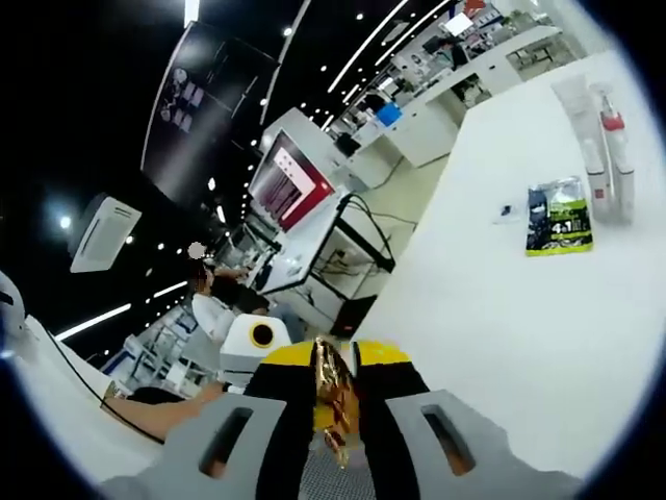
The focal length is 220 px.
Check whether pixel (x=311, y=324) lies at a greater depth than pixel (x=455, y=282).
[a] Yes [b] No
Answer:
a
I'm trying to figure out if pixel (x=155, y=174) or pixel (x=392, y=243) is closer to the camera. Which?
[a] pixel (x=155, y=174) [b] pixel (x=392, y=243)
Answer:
a
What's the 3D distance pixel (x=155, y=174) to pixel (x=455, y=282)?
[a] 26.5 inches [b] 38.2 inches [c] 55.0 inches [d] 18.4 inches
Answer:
b
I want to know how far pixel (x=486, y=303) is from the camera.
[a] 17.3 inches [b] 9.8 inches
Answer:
b
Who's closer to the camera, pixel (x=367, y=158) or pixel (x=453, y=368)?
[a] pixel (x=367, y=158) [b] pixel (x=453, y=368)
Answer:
b
